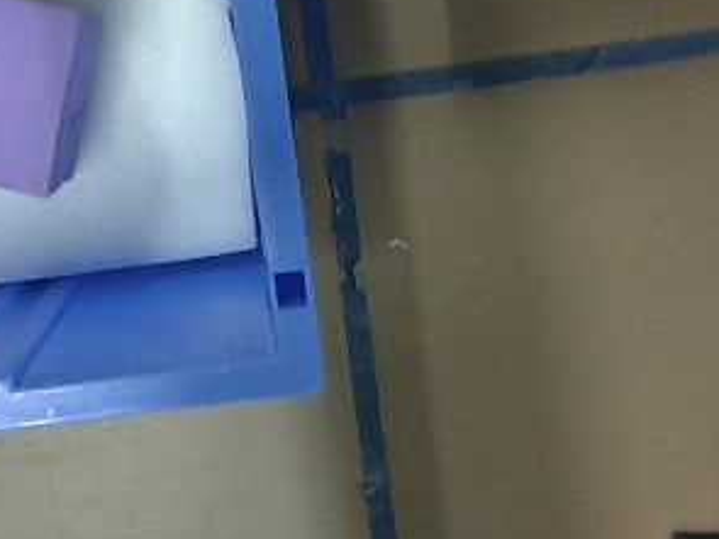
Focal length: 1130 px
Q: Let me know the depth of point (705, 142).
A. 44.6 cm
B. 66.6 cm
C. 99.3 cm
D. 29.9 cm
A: A
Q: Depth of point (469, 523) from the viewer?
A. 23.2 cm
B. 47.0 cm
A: B
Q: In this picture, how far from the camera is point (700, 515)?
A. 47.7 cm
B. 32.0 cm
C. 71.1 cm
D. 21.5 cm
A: A
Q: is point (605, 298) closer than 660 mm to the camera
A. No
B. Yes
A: B
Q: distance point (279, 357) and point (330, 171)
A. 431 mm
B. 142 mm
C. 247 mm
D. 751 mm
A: B
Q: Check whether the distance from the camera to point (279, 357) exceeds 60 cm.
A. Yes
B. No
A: B
